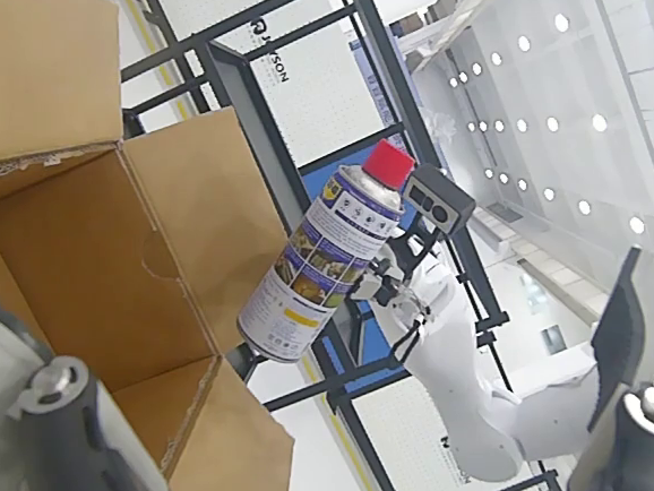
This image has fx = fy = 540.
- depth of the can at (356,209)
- That's 0.403 m.
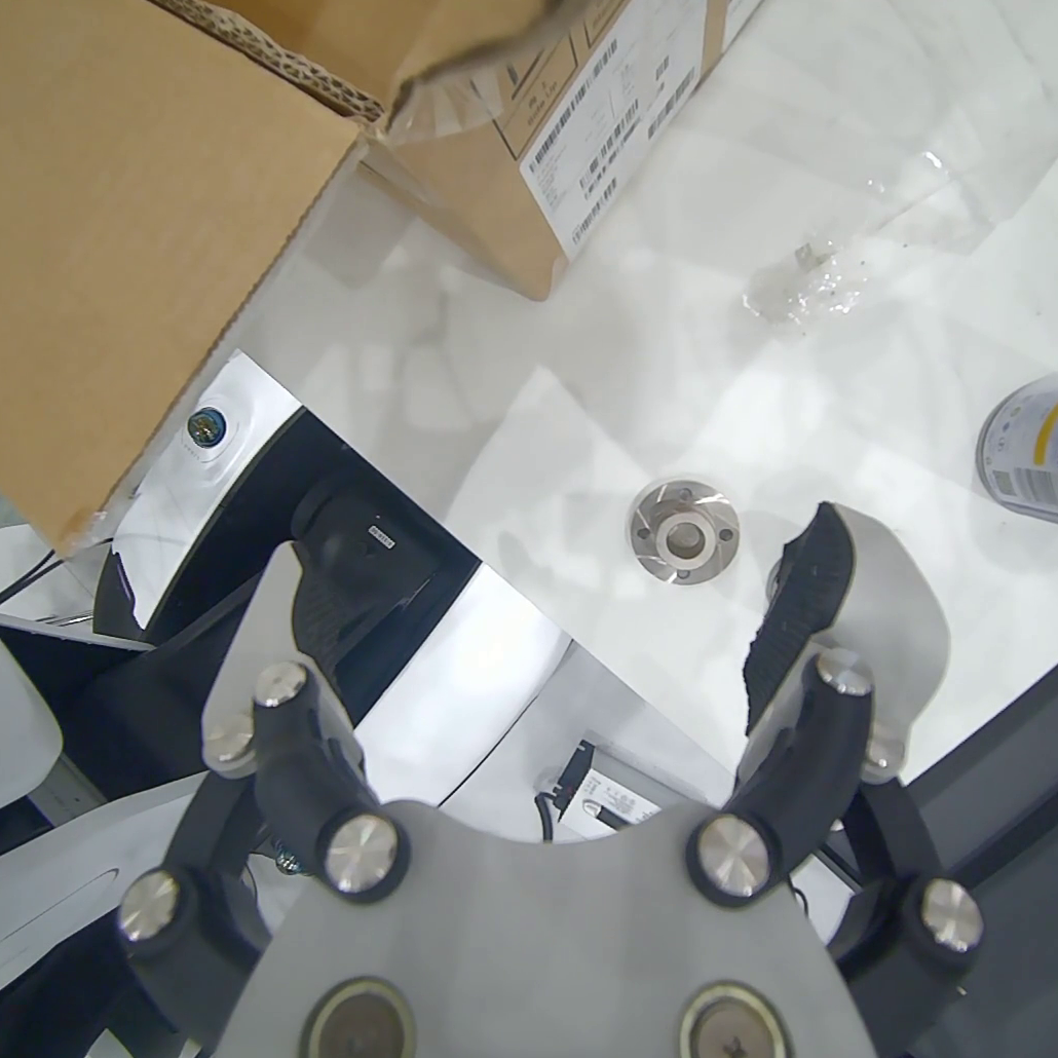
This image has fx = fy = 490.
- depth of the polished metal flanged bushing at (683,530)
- That's 0.252 m.
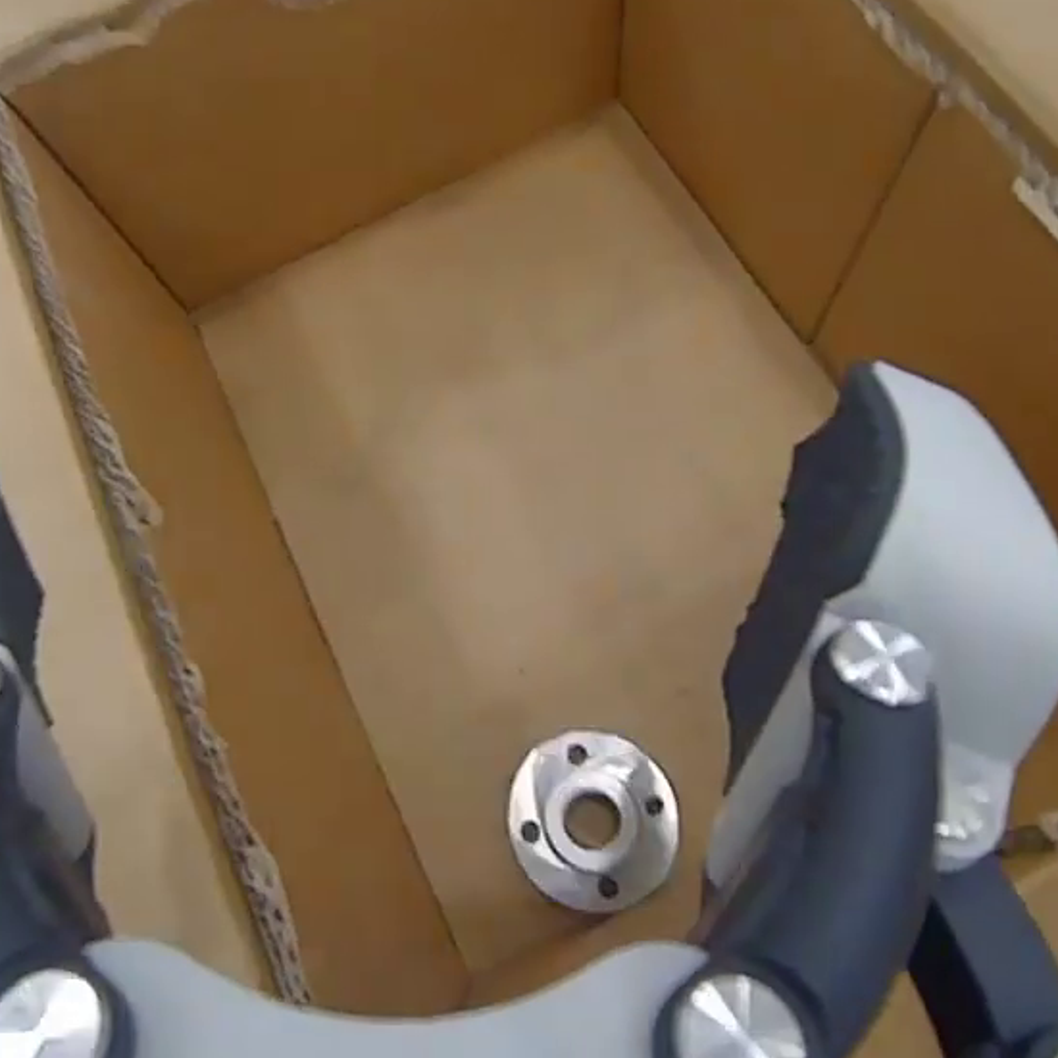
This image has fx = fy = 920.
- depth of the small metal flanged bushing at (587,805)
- That's 0.312 m.
